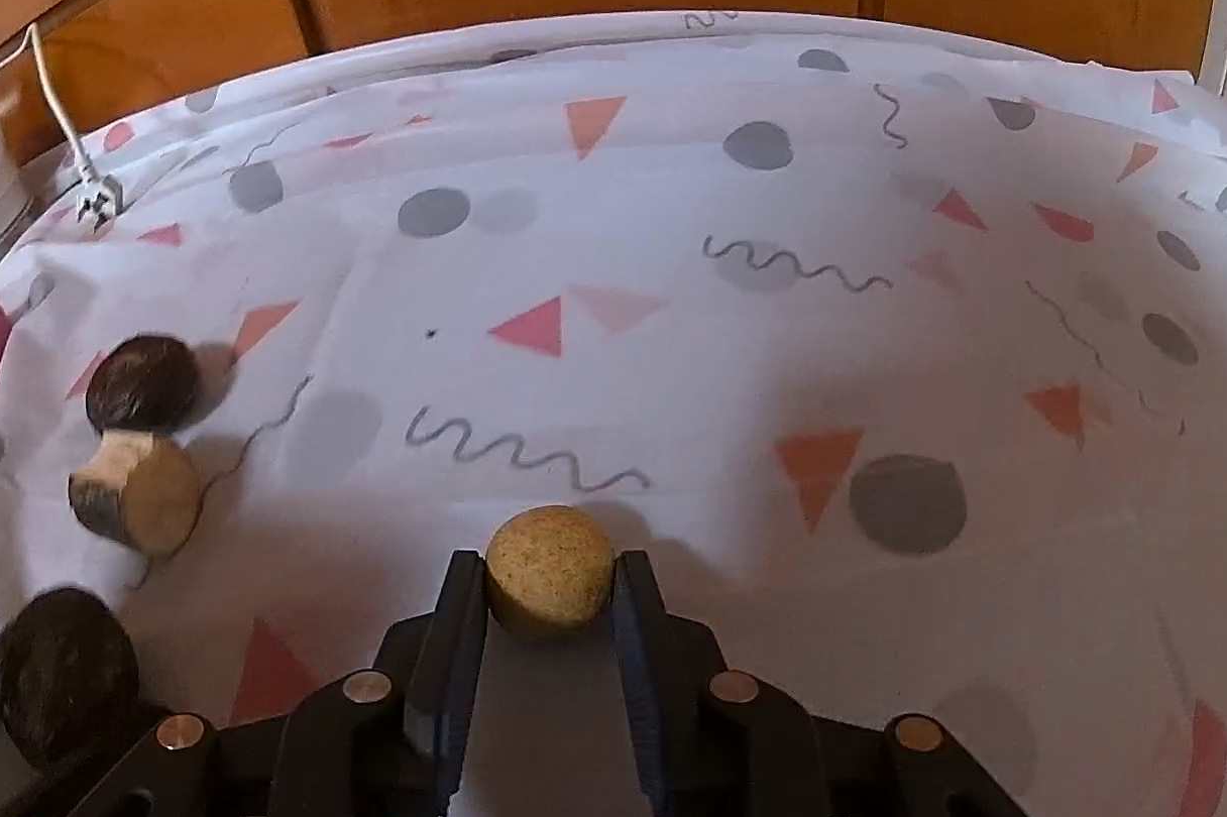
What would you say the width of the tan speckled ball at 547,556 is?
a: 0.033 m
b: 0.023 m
b

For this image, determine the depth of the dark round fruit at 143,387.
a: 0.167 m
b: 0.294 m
a

